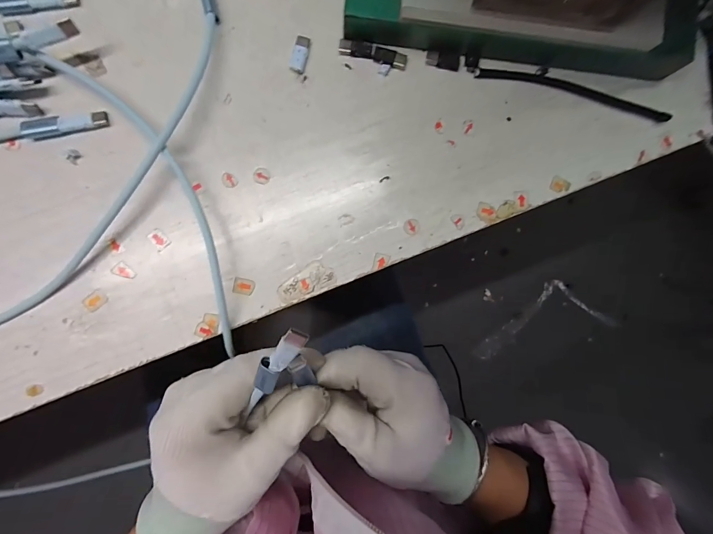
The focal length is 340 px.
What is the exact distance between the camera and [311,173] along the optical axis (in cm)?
20.3

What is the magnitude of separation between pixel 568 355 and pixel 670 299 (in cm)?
51.6

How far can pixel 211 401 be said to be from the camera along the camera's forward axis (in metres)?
0.158

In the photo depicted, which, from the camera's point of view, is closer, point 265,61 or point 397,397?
point 397,397

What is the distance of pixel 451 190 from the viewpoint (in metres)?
0.207

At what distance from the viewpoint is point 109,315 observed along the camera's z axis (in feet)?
0.641

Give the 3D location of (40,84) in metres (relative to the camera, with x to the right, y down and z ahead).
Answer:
(-0.176, -0.102, 0.188)

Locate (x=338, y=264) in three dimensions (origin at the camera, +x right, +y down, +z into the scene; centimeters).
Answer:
(-1.1, -0.1, 20.3)

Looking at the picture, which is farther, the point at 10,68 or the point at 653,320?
the point at 653,320

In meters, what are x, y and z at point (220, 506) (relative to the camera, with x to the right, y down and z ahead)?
(-0.064, 0.113, 0.159)

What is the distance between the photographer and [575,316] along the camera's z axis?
0.989 metres

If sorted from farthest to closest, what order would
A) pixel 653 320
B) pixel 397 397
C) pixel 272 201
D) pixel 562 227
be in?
pixel 653 320 > pixel 562 227 > pixel 272 201 > pixel 397 397

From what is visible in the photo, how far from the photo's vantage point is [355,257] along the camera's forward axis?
204mm

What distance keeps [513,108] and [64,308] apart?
291 mm

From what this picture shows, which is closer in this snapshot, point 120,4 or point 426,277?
point 120,4

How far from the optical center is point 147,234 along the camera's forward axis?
0.196 meters

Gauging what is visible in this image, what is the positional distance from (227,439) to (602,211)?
118.3 cm

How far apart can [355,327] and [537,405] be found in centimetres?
88.2

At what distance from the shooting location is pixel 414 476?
0.607ft

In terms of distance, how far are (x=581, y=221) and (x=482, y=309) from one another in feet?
1.384

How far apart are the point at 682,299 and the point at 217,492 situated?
1.502 meters

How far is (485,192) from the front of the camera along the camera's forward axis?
208 millimetres

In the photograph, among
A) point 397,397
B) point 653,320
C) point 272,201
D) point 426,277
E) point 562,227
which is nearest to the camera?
point 397,397
